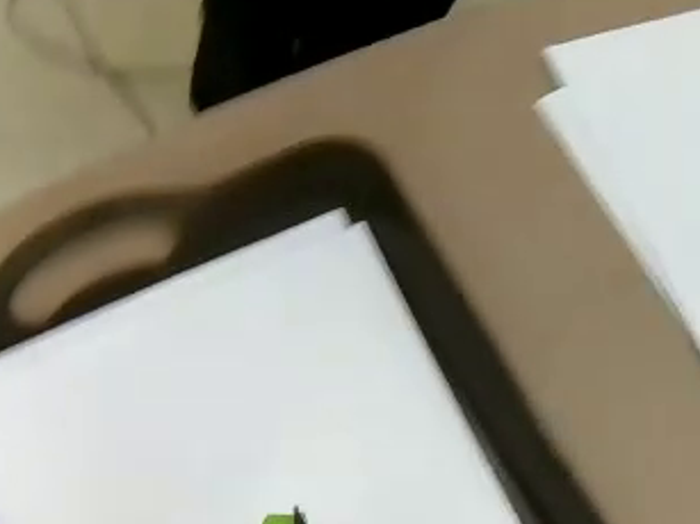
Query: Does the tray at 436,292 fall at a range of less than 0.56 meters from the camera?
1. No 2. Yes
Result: 2. Yes
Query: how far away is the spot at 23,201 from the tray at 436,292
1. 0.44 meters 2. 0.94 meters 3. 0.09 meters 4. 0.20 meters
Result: 4. 0.20 meters
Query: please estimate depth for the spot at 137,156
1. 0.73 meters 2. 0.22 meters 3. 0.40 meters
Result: 3. 0.40 meters
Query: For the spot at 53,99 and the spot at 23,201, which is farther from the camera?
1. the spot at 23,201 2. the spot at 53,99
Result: 2. the spot at 53,99
